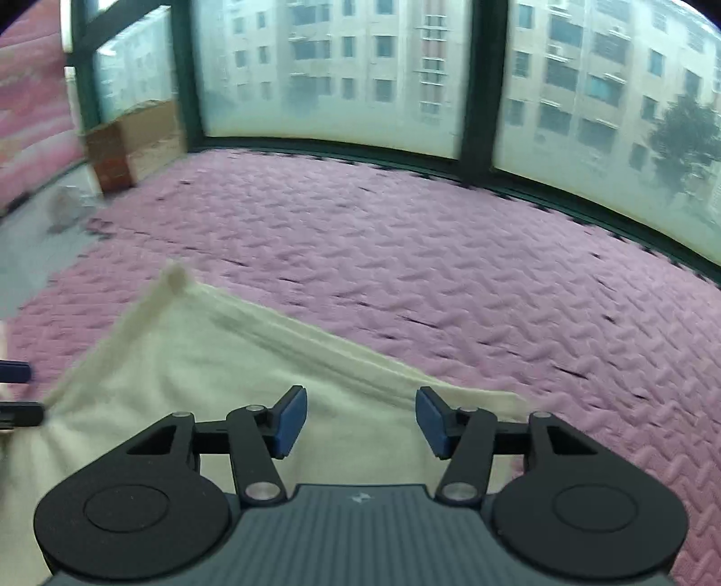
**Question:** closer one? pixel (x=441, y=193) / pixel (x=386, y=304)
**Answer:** pixel (x=386, y=304)

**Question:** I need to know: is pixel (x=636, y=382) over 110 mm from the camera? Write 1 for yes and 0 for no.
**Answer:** 1

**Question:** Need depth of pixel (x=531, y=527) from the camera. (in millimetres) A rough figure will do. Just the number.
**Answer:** 43

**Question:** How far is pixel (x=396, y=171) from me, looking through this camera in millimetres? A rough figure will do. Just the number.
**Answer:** 439

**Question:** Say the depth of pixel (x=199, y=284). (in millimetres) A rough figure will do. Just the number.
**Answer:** 263

